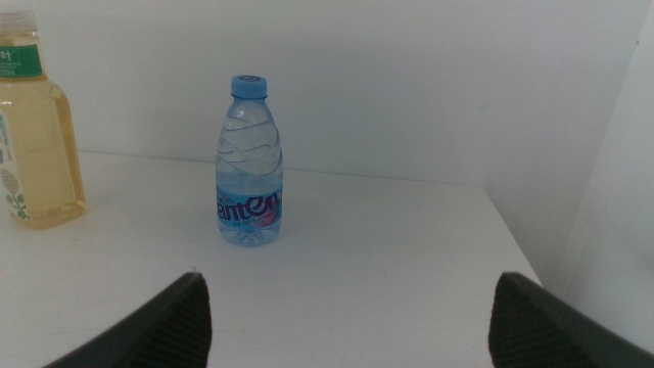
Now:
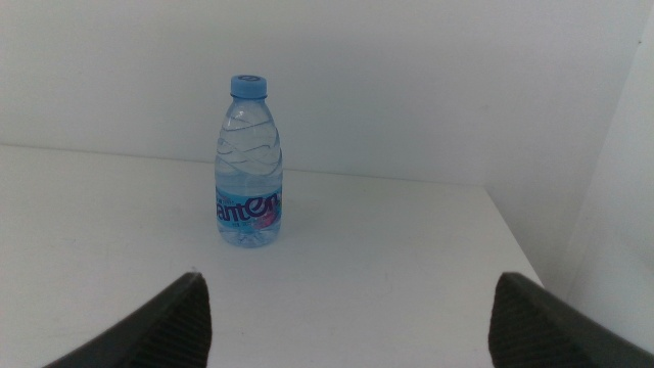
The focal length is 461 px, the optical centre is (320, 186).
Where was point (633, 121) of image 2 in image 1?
[631, 120]
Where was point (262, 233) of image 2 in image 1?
[262, 232]
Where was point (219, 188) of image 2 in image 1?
[219, 187]
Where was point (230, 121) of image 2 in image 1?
[231, 120]
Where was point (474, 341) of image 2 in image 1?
[473, 340]
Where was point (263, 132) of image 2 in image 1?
[263, 132]
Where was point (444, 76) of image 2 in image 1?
[443, 76]
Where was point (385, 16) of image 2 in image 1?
[385, 17]
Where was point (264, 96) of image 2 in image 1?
[264, 96]
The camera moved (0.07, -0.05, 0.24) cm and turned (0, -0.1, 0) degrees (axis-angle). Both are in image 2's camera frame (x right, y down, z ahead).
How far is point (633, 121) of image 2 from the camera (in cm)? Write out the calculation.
Match in image 1: (631, 120)
Lens distortion: small
With the camera's turn undone = (631, 120) rotated by (0, 0.1, 0) degrees = (632, 120)
Disparity in x = 632 - 633 = -1 px, too small to triangulate
Depth ≈ 55.3 cm
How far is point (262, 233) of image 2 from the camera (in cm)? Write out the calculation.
Match in image 1: (262, 232)
Lens distortion: small
With the camera's turn undone = (262, 232) rotated by (0, 0.1, 0) degrees = (263, 232)
Disparity in x = 263 - 262 = 1 px, too small to triangulate
Depth ≈ 46.1 cm
